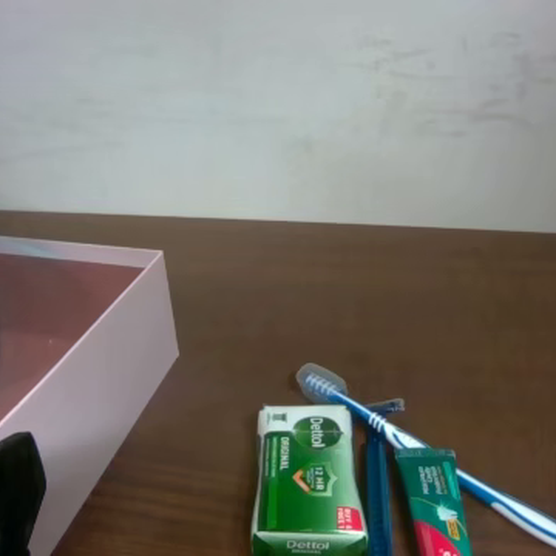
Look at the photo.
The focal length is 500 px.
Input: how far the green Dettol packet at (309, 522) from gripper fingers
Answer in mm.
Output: 164
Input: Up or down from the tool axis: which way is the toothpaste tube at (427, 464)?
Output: down
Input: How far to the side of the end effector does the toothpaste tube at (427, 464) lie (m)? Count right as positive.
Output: +0.080
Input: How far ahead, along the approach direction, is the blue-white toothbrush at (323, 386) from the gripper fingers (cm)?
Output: 20.1
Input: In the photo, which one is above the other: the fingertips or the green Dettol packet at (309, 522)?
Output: the fingertips
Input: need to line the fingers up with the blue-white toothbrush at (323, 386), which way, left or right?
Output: right
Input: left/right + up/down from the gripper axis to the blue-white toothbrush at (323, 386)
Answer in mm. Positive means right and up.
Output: +26, -134
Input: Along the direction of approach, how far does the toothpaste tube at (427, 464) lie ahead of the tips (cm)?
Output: 14.0
